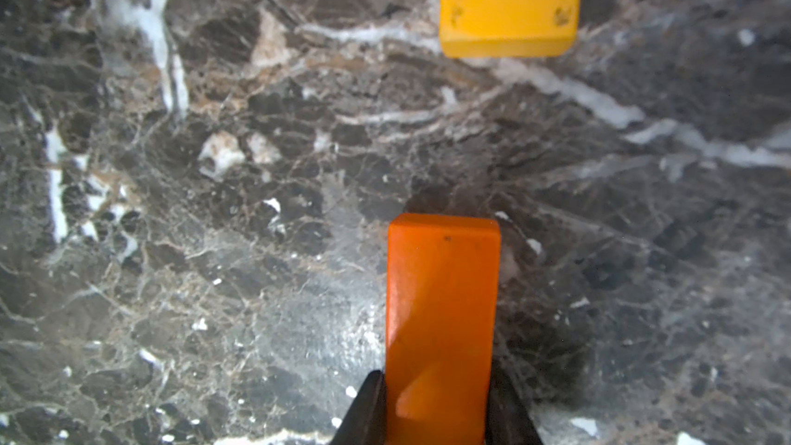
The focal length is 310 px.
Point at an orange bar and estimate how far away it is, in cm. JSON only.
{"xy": [442, 250], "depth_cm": 7.8}
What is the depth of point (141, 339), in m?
0.118
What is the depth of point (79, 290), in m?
0.119
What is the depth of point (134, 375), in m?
0.122
